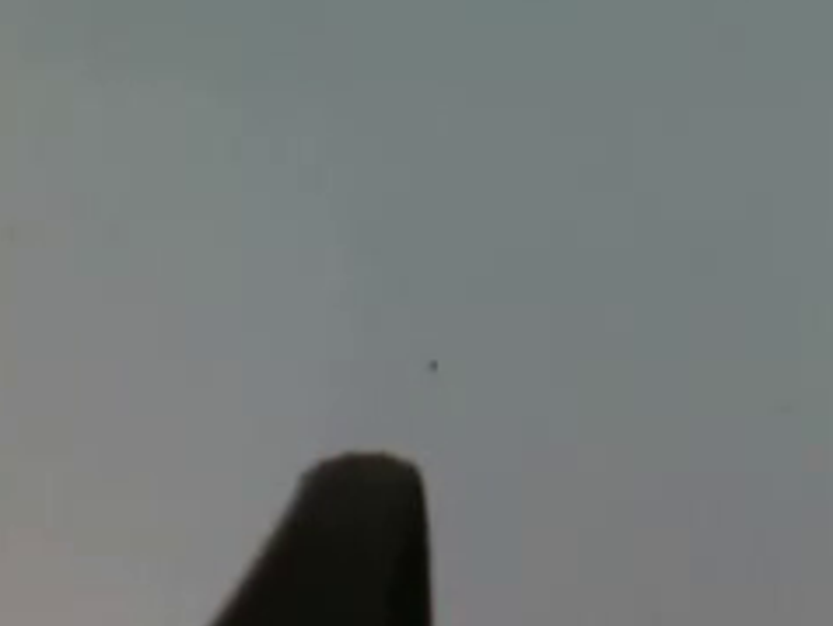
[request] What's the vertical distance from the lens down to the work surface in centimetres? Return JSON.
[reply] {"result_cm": 38}
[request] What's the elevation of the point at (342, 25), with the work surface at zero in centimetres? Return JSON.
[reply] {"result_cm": 0}
